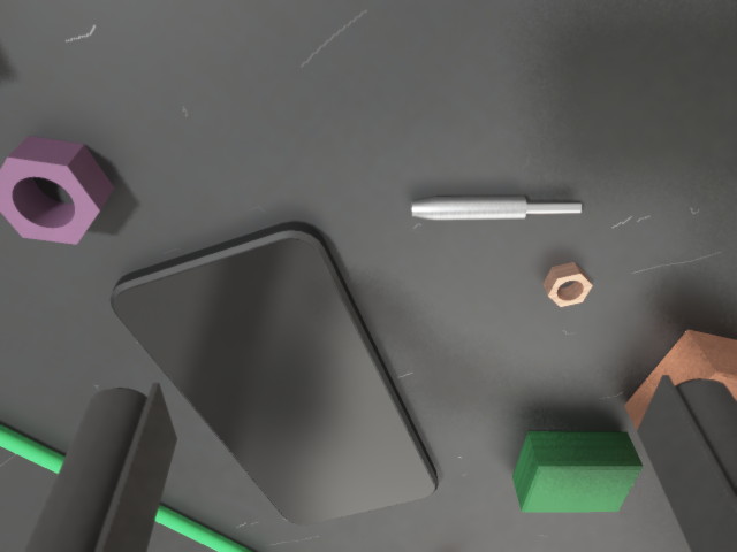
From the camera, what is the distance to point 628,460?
24.5 centimetres

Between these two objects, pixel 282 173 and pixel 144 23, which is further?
pixel 282 173

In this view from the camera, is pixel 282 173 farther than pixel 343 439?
No

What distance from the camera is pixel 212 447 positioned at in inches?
10.01

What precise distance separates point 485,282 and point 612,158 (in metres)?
0.056

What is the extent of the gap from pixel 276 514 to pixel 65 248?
0.547 feet

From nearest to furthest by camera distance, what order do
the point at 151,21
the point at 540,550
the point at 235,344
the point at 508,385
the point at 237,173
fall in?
the point at 151,21
the point at 237,173
the point at 235,344
the point at 508,385
the point at 540,550

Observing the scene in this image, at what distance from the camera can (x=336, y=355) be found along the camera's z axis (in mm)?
212

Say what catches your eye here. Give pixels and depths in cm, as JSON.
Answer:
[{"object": "phone", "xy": [281, 372], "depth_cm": 21.6}, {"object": "block", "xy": [575, 470], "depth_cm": 24.1}, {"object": "nut", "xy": [568, 292], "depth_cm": 20.5}, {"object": "plug", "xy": [487, 208], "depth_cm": 17.8}]

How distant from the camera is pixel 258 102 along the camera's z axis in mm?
163

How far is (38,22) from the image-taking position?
14.8 centimetres

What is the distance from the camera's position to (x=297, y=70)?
0.158 meters

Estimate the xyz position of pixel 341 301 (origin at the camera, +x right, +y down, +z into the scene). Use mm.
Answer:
(-9, 9, 197)

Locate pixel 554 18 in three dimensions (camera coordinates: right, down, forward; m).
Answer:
(0.048, -0.066, 0.152)

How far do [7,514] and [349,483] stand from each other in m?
0.164

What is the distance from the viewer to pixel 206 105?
0.163 m

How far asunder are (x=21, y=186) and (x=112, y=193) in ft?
0.077

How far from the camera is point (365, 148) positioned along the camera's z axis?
0.172m
